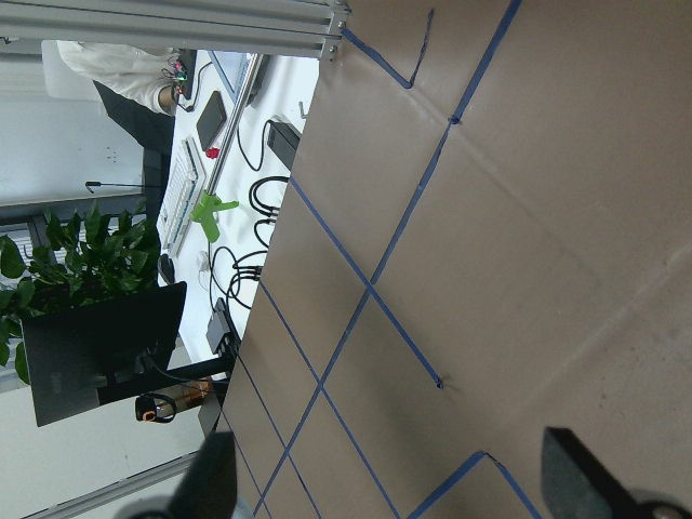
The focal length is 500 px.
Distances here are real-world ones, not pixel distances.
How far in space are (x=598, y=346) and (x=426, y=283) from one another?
0.202m

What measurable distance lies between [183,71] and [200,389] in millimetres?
836

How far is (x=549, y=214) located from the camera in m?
0.439

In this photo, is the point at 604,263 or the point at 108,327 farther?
the point at 108,327

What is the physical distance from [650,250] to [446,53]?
0.267 meters

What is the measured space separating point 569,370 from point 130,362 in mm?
1039

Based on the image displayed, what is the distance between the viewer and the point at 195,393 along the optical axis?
140.5cm

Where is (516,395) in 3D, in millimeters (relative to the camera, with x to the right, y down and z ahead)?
(168, 136, 502)

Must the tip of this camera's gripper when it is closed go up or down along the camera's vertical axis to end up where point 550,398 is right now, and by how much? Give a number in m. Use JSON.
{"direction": "down", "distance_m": 0.072}

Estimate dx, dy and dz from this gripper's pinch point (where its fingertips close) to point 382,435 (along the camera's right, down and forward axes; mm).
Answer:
(36, 188, 542)

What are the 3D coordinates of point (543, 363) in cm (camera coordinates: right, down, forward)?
(18.2, 9.8, 47.0)

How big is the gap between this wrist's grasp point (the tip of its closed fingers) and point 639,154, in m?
0.324

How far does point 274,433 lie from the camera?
101.0 cm

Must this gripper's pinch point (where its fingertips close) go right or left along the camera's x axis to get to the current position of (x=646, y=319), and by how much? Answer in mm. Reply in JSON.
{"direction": "right", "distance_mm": 219}

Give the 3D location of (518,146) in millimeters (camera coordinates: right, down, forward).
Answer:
(153, -102, 453)

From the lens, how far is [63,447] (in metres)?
2.258

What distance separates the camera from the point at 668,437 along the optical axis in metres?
0.389

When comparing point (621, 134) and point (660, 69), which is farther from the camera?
point (621, 134)

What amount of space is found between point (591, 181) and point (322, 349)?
0.503 m

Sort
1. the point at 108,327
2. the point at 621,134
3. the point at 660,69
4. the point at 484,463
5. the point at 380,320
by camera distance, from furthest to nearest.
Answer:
the point at 108,327, the point at 380,320, the point at 484,463, the point at 621,134, the point at 660,69

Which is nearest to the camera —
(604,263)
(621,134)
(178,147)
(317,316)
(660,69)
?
(660,69)

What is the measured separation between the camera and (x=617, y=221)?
0.393m

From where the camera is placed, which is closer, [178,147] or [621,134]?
[621,134]

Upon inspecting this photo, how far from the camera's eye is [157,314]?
110.8cm

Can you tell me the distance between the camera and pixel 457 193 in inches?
20.43

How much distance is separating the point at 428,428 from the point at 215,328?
2.761 feet

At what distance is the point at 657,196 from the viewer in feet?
1.205
